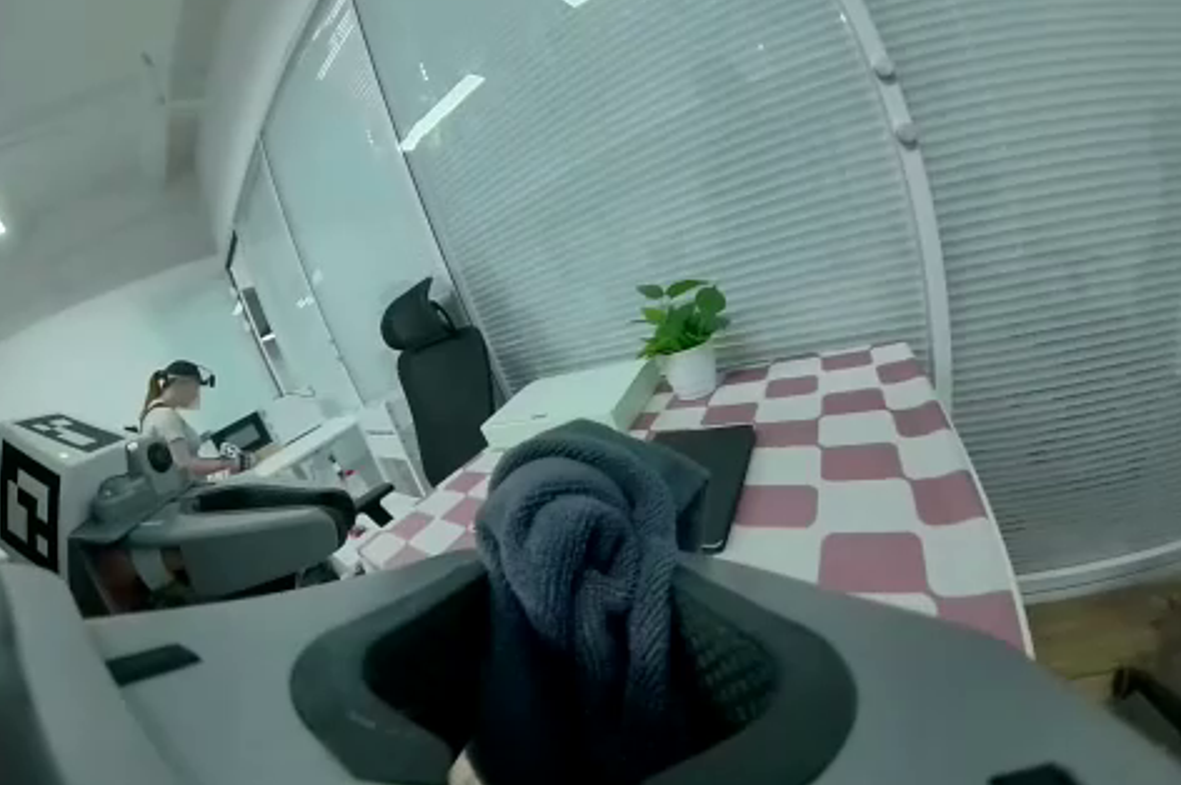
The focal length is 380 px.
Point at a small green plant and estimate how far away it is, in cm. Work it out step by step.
Pixel: (684, 321)
Endpoints: (635, 322), (722, 312)
Apparent size = √((722 - 635)² + (322 - 312)²) = 88 px
Real size ≈ 15.7 cm
Distance = focal length · real size / apparent size = 380 · 15.7 / 88 = 67.8 cm
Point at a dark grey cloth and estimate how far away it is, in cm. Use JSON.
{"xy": [584, 518], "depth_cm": 8.8}
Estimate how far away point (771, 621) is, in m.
0.061
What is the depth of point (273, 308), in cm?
220.5
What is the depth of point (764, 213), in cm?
60.0
